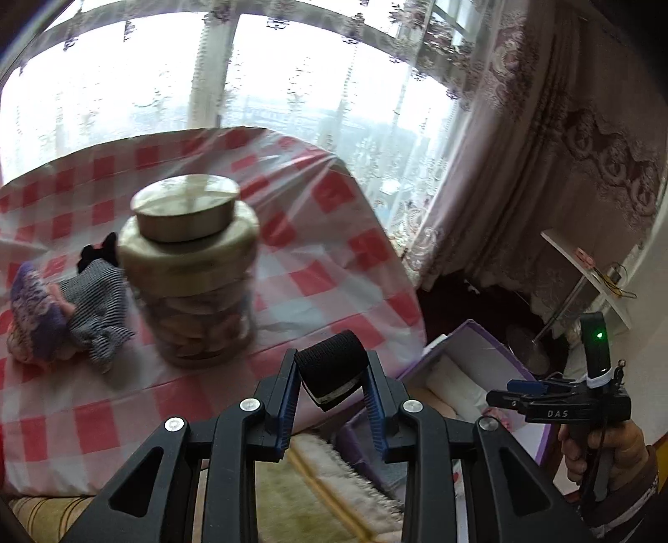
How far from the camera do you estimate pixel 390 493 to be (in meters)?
0.178

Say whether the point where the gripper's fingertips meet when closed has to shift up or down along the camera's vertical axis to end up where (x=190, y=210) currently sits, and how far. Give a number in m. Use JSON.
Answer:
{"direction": "up", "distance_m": 0.091}

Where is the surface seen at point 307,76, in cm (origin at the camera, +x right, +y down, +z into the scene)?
(-6.4, -62.8, 57.6)

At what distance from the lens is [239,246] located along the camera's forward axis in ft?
0.642

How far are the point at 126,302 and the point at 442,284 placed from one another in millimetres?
1711

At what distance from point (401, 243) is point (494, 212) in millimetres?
657

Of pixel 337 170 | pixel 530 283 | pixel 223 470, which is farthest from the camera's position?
pixel 530 283

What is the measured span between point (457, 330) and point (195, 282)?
1.222 ft

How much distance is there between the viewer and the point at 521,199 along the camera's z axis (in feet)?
3.857

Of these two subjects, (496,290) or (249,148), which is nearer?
(249,148)

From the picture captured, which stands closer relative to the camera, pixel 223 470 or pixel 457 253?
pixel 223 470

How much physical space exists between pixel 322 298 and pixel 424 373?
0.736 ft

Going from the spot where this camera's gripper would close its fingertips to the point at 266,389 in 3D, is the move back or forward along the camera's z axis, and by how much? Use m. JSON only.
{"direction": "back", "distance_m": 0.045}

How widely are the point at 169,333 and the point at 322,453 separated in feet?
0.590

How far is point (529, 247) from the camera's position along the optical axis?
1.301 metres

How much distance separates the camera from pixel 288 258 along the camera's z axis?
41.6 cm

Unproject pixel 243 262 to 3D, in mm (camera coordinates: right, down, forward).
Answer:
(-70, -21, 204)

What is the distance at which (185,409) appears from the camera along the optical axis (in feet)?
0.677

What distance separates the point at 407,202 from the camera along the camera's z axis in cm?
120.0

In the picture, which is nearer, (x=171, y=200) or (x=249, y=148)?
(x=171, y=200)

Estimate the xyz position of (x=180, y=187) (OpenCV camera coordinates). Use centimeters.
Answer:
(-12.8, -8.6, 18.3)

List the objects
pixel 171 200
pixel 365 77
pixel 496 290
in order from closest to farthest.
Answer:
pixel 171 200, pixel 365 77, pixel 496 290

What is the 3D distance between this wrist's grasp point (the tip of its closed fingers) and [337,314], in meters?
0.217

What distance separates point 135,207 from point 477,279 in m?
1.895

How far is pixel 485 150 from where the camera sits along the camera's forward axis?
2.611 ft

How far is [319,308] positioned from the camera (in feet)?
1.147

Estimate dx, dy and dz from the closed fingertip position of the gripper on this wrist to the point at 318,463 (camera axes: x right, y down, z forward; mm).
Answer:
(-9, 113, 50)
